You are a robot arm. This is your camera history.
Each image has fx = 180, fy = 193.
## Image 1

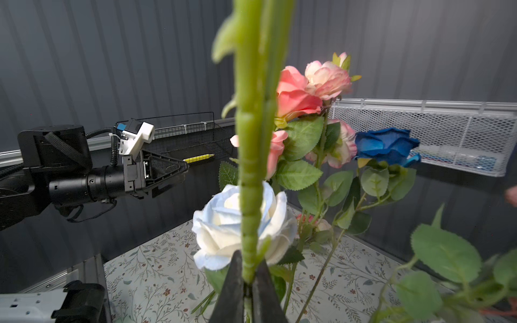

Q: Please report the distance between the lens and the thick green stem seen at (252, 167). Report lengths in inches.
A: Roughly 1.9in.
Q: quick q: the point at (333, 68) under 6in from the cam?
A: No.
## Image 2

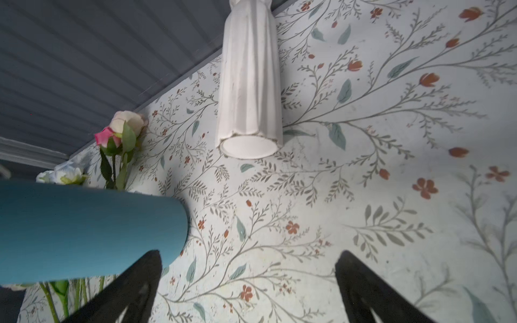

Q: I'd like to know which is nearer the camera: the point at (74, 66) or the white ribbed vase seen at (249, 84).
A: The white ribbed vase seen at (249, 84) is the nearer one.
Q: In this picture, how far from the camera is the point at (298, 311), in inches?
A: 7.2in from the camera.
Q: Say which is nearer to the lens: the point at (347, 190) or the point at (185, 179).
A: That would be the point at (347, 190).
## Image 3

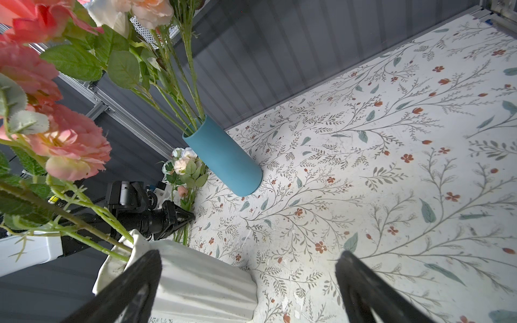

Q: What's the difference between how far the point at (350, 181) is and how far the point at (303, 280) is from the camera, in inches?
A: 1.8in.
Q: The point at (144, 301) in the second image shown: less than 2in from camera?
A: No.
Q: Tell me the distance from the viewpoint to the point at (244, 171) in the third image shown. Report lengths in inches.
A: I'd say 17.4in.
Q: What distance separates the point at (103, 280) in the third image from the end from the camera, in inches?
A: I'd estimate 21.8in.
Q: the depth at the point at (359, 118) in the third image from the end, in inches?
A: The depth is 22.1in.
